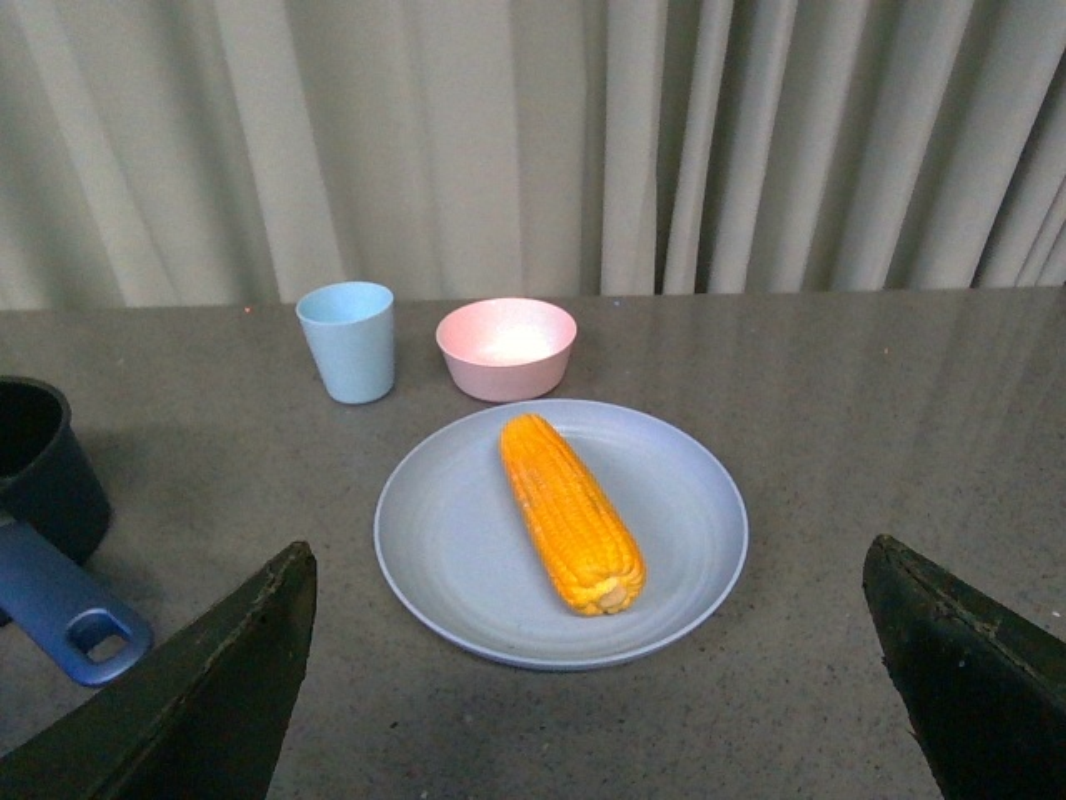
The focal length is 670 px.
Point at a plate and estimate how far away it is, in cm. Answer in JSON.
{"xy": [457, 557], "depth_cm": 40.0}
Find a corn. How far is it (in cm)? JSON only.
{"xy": [590, 554], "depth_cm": 34.8}
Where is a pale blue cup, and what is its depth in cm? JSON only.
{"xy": [363, 332], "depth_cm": 50.9}
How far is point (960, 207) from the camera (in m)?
0.666
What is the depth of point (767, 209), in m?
0.689
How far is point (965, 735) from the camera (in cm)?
8.0
